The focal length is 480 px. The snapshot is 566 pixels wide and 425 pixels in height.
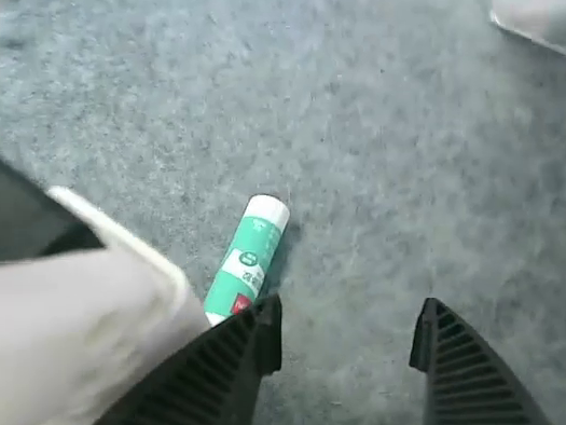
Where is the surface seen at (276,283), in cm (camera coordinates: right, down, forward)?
(-0.3, 3.0, 20.5)

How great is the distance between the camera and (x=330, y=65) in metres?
0.26

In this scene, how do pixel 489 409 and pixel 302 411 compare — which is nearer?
pixel 489 409

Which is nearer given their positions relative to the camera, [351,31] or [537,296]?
[537,296]

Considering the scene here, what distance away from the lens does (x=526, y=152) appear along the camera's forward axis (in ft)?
0.74

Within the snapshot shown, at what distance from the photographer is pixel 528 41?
0.858 feet

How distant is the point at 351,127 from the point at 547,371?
13.7 cm

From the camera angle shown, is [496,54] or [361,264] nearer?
[361,264]

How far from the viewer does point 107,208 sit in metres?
0.23

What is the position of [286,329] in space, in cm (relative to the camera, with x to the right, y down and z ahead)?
(0.1, 4.7, 19.5)

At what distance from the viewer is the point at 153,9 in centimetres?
29.5

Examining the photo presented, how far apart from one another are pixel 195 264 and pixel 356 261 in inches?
2.72

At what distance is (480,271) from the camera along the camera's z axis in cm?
19.9

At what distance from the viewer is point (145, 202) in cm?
22.9

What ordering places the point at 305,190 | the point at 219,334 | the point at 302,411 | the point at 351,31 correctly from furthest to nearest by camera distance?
the point at 351,31, the point at 305,190, the point at 302,411, the point at 219,334

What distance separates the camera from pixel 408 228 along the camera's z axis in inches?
8.34

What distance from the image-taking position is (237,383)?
10.0 cm

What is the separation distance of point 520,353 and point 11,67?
0.29 m

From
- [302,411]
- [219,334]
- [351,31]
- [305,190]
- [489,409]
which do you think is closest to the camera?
[489,409]

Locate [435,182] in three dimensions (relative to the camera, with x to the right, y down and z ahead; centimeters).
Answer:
(7.1, -1.4, 22.2)

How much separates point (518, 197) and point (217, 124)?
0.15 meters

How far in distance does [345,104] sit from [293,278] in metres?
0.10
